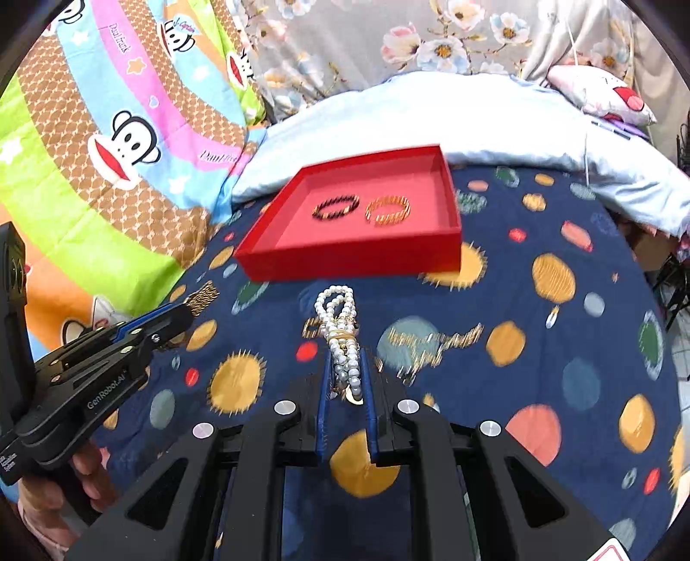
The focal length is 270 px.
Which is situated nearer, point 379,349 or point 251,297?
point 379,349

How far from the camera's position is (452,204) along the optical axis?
0.250 m

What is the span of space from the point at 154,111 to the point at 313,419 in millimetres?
784

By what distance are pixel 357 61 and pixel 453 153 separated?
34.41 inches

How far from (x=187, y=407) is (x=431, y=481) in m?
0.261

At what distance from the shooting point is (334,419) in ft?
0.594

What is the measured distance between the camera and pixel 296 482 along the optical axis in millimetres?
151

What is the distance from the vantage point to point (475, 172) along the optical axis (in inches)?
14.07

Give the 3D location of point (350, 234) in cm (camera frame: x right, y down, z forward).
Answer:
(0.5, -6.8, 32.8)

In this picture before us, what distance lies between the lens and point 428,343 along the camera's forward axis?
20.1 centimetres

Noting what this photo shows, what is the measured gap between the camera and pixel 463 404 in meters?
0.159

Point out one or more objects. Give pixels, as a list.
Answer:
- pearl bracelet [339,328]

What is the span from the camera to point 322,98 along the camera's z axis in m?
0.992

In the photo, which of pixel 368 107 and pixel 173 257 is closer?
pixel 173 257

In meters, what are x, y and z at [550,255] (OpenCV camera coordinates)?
(0.210, -0.036, 0.215)

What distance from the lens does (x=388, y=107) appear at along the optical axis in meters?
0.678

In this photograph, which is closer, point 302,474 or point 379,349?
point 302,474

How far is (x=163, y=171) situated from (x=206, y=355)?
19.42 inches
